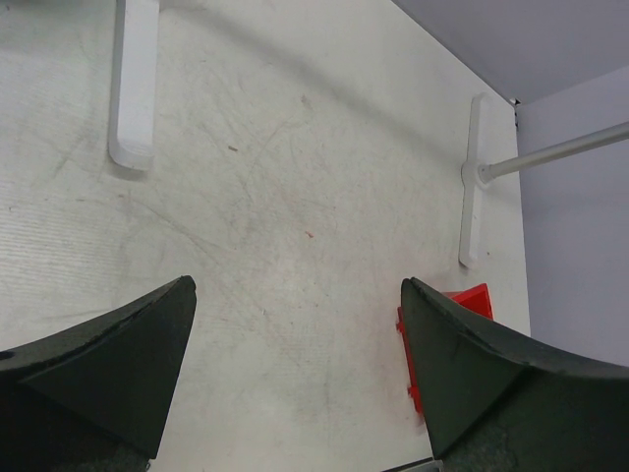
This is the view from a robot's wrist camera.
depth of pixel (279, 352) 401 mm
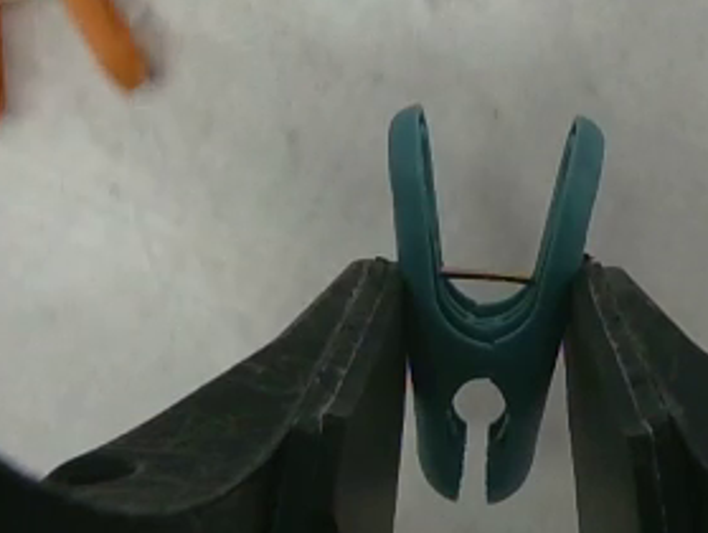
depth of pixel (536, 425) 153 mm
